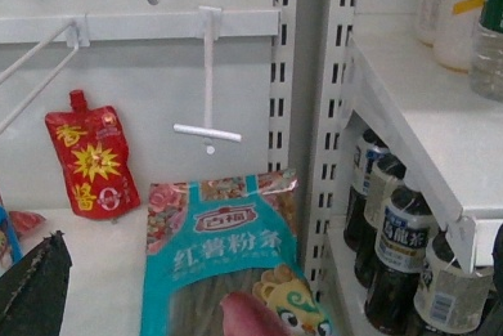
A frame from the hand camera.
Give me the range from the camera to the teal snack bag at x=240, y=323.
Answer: 47.8 centimetres
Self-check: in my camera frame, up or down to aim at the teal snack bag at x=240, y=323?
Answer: down
